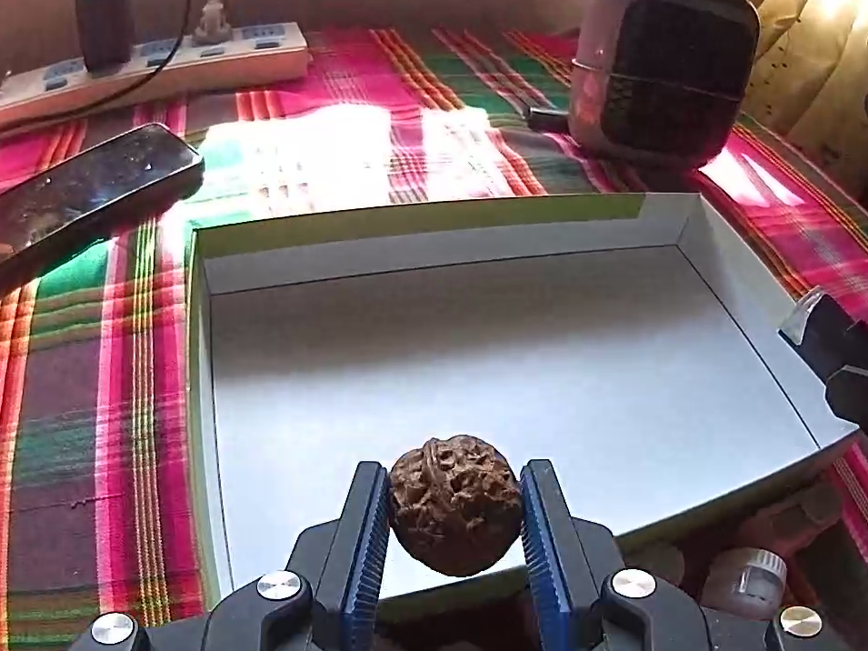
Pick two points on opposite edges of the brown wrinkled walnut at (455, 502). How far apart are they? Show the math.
True span ≈ 3.0 cm
Endpoints: (453, 436), (459, 576)
Span in pixels = √((459 - 453)² + (576 - 436)²) = 140 px
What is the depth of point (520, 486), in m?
0.113
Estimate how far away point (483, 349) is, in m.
0.219
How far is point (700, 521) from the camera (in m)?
0.154
